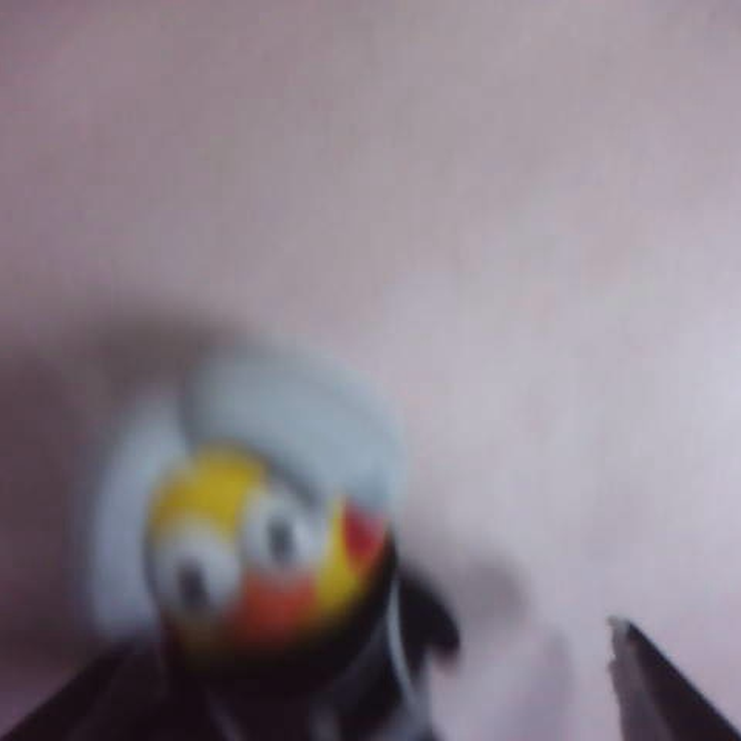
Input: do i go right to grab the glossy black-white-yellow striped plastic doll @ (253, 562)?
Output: no
